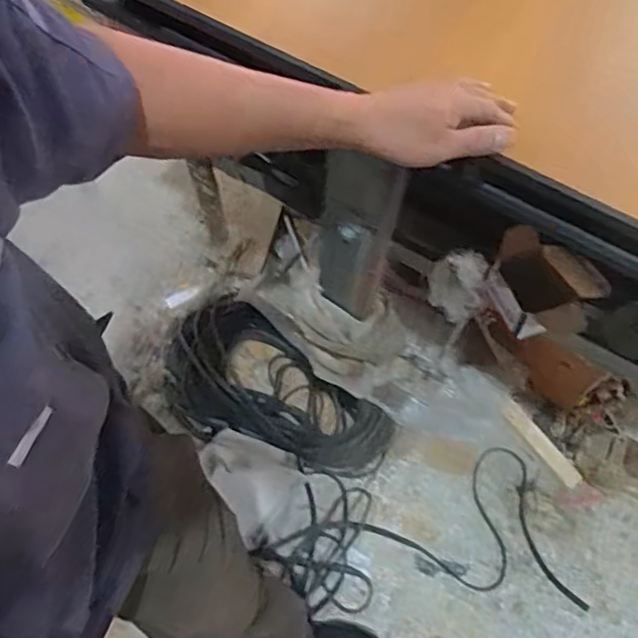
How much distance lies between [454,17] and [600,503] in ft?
3.593

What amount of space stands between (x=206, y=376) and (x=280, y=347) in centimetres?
18.9

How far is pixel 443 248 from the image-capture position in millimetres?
1066

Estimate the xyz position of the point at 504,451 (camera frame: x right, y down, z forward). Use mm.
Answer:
(436, 309, 1428)

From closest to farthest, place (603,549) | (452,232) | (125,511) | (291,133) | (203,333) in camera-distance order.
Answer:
(291,133)
(125,511)
(452,232)
(603,549)
(203,333)

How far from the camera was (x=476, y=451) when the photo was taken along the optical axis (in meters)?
1.430

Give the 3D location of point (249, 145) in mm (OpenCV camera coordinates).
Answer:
(-56, -140, 487)

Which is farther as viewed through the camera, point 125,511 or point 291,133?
point 125,511

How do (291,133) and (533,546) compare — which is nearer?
(291,133)

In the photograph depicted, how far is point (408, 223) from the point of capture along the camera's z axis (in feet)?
3.564

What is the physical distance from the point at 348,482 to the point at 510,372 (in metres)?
0.460

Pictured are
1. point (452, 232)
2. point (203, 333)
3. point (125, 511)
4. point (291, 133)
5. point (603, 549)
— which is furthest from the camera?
point (203, 333)

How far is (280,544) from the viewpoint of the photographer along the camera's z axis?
1.344 metres

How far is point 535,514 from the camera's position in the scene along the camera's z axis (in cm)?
137.1

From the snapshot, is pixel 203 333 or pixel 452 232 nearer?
pixel 452 232

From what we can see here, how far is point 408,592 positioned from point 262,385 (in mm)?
556

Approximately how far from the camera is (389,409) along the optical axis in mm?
1415

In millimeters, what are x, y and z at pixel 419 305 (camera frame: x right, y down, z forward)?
(246, -33, 1481)

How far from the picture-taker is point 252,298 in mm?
1549

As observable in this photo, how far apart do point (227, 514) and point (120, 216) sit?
1.141 meters

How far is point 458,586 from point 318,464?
39.0 cm

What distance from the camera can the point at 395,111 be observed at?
47.4 centimetres

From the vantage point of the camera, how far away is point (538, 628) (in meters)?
1.282
